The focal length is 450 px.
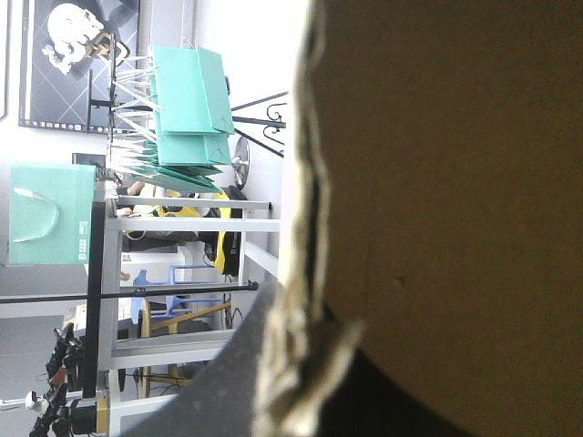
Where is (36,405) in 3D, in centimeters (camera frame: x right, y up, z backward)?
(-95.3, -79.7, -172.7)

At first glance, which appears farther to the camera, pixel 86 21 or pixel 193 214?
pixel 86 21

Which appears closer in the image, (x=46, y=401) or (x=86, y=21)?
(x=46, y=401)

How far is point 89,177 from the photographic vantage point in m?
2.01

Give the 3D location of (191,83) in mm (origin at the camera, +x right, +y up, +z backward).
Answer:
(-429, 505, -2015)

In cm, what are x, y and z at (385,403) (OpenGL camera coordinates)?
(1.4, -3.0, -6.6)

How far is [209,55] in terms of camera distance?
210.8 centimetres

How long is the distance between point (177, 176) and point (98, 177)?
0.42 m

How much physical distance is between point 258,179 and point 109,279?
5.383ft

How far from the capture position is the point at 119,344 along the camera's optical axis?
6.587ft

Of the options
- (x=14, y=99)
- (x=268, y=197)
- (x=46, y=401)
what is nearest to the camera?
(x=46, y=401)

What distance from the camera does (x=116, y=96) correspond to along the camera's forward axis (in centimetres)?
205.4

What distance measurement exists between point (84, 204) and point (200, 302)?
1789 mm

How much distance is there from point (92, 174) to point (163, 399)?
40.10 inches

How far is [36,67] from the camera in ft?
15.80

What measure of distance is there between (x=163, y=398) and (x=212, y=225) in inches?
30.18

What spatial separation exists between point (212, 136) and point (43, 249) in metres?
0.89

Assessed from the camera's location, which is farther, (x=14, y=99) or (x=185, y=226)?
(x=14, y=99)

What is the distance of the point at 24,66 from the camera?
477.3 centimetres

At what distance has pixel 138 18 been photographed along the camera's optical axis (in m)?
4.94

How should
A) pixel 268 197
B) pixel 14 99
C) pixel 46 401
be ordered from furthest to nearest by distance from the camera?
pixel 14 99
pixel 268 197
pixel 46 401

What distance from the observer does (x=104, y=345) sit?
1837 millimetres

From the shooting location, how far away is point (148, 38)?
493.2 centimetres
